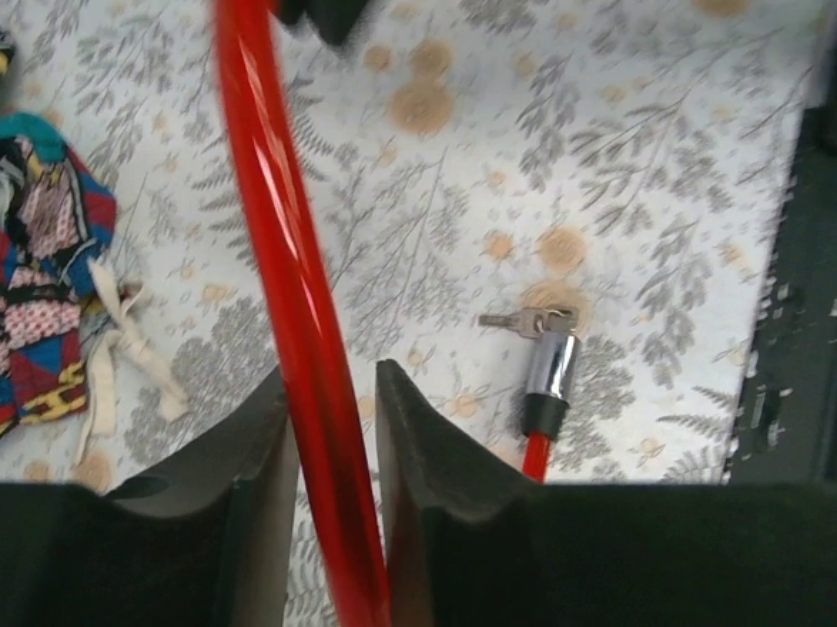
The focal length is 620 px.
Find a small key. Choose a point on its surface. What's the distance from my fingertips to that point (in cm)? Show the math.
Where the fingertips would meet: at (340, 368), depth ≈ 14.9 cm
Small key: at (529, 321), depth ≈ 37.4 cm
Forward = object depth - fingertip depth = 37.4 - 14.9 = 22.5 cm
Right of the fingertips ≈ 11.2 cm
Down from the fingertips ≈ -0.1 cm
Straight-line distance = sqrt(forward^2 + right^2 + down^2) = sqrt(22.5^2 + 11.2^2 + (-0.1)^2) = 25.1 cm
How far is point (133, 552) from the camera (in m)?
0.045
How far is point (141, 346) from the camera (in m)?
0.400
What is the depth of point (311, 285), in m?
0.115
